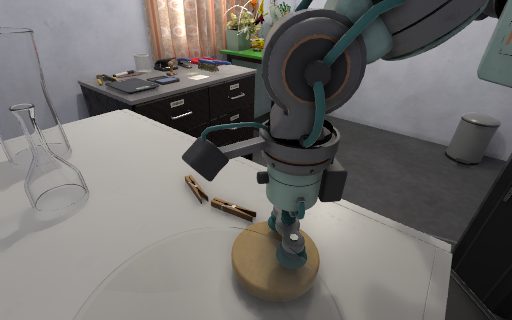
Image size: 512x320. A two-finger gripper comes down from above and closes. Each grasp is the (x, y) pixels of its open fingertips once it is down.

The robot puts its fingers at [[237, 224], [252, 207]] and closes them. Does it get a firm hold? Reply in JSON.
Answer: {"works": true}

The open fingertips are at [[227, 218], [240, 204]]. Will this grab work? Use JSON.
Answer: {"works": true}

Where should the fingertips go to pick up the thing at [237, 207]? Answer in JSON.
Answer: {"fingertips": [[226, 218], [239, 203]]}

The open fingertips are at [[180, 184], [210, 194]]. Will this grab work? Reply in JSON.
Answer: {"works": false, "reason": "slips"}

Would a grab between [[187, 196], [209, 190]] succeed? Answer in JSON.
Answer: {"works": true}

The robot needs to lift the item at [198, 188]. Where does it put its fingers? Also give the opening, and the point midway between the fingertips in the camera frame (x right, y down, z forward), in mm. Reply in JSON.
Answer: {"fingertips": [[185, 193], [206, 186]], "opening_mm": 35, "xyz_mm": [-98, 49, 425]}

